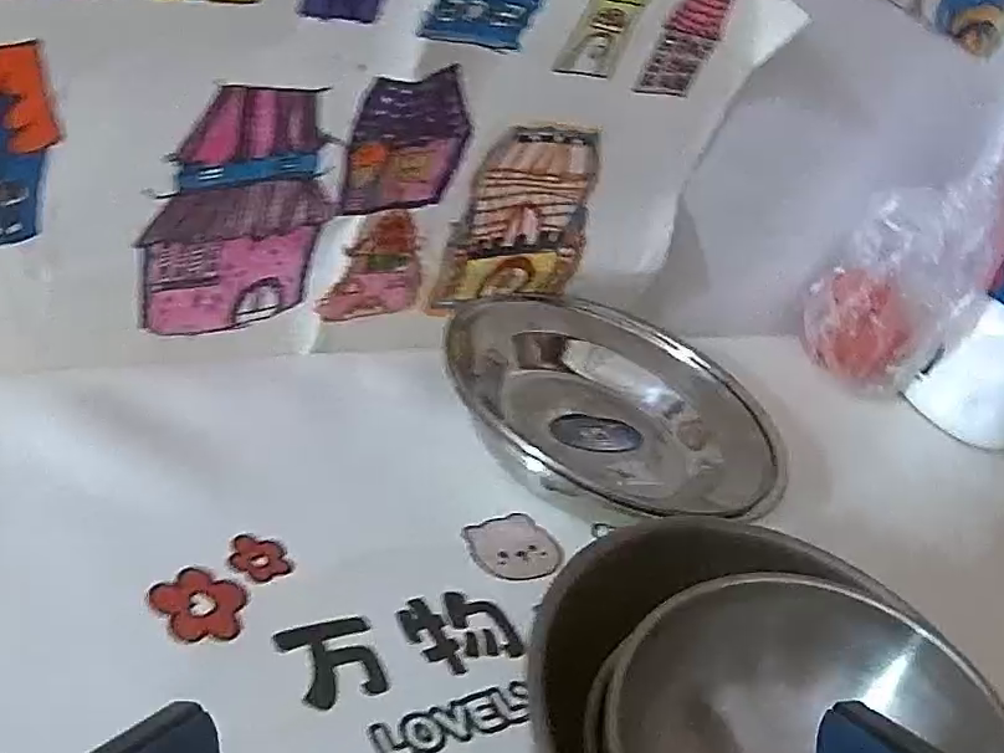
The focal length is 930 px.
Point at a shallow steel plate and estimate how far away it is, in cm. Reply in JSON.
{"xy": [614, 409], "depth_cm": 45.1}
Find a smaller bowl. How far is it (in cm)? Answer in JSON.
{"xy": [769, 726], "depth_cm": 25.7}
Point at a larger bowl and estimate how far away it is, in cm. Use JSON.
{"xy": [570, 664], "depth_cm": 23.7}
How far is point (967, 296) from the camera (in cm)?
51.3
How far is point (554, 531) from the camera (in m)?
0.380
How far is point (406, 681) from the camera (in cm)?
29.4
